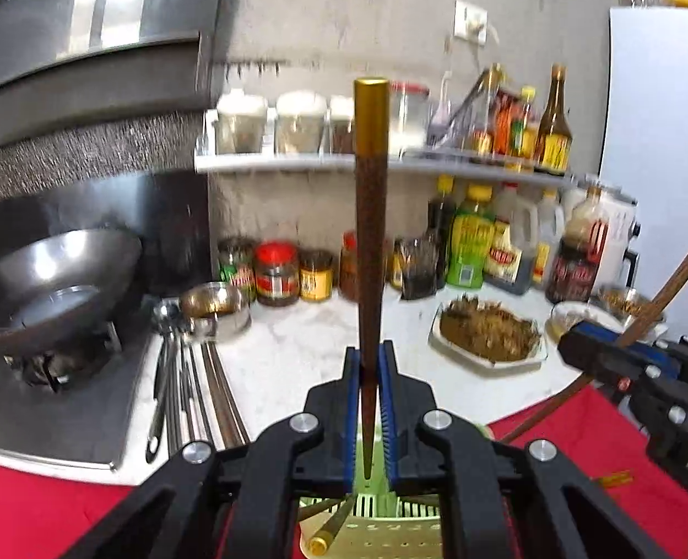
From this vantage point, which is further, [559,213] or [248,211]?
[559,213]

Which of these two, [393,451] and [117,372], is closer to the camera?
[393,451]

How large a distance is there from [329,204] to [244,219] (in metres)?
0.17

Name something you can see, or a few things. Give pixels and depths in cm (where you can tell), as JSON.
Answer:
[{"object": "light green utensil holder", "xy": [374, 537], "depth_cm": 19.1}, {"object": "red cloth", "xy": [35, 521]}, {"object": "white fridge", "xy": [685, 152]}, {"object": "wok", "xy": [41, 289]}, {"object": "gold cap", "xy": [372, 119], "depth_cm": 5.9}, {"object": "white counter", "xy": [299, 345], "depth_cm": 55.1}]

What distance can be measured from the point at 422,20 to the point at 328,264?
55.0cm

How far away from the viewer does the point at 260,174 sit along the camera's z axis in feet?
1.98

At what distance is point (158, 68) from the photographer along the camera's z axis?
43.2 centimetres

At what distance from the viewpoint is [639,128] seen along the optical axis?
0.63 meters

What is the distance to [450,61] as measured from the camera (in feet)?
1.93

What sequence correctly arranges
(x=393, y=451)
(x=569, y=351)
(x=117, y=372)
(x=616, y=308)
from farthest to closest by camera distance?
1. (x=616, y=308)
2. (x=117, y=372)
3. (x=569, y=351)
4. (x=393, y=451)

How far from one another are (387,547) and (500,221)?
0.70 m

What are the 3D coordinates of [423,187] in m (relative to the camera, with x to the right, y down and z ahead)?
(0.168, -0.196, 0.693)

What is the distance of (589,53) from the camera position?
25.11 inches

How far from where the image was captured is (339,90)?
0.57 meters

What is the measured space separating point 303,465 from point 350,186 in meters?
0.63

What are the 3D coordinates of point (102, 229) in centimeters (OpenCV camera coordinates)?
(-45.8, -9.1, 52.0)

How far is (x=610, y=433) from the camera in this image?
0.34 meters

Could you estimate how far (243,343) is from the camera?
0.54 metres
